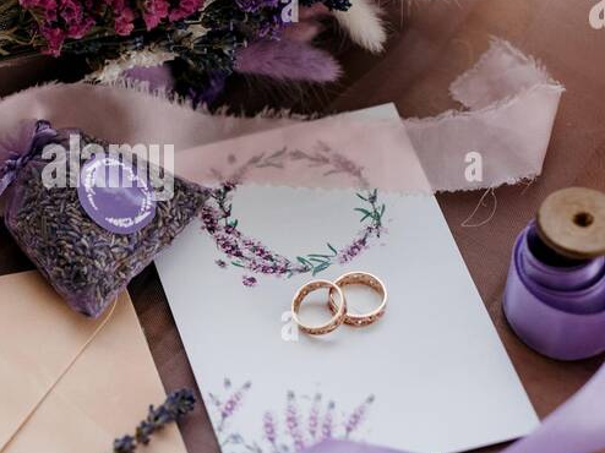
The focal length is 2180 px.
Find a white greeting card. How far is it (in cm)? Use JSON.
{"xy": [342, 366], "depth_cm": 78.9}
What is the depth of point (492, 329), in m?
0.798
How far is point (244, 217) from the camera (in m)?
0.830
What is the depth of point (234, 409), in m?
0.779
